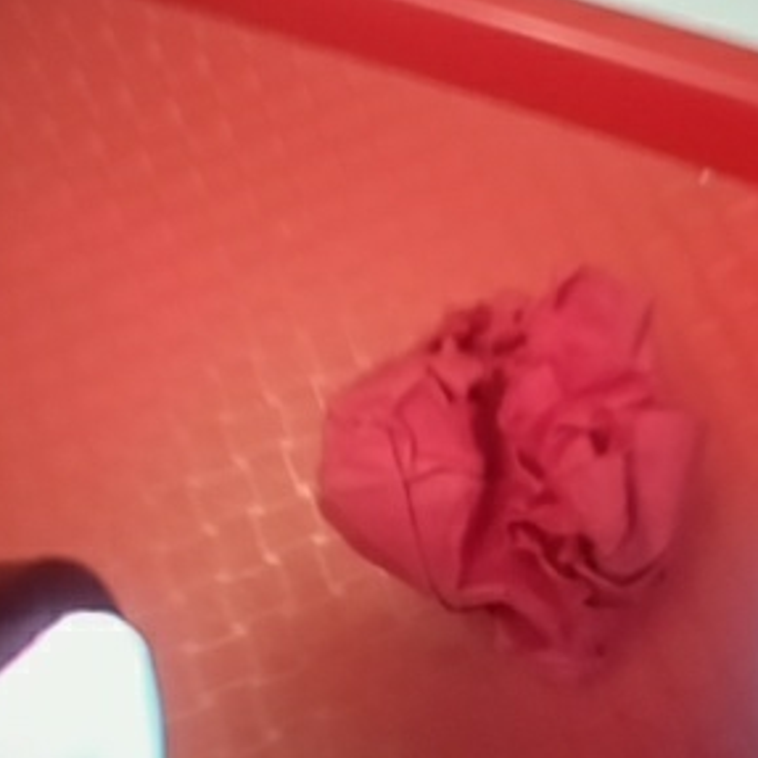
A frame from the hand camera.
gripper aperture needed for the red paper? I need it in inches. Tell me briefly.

1.7in or so.

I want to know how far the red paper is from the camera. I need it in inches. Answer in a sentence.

That's 4.2in.

